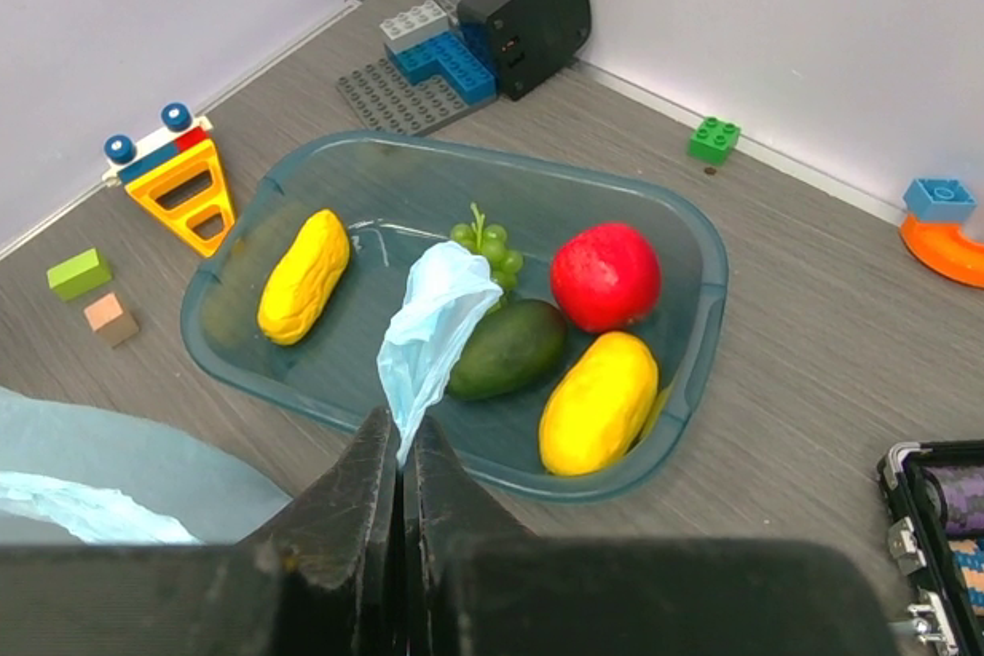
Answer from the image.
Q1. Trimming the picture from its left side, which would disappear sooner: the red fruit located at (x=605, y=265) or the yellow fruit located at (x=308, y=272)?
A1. the yellow fruit

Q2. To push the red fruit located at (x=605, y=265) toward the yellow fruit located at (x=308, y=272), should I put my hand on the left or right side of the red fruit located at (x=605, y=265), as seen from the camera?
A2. right

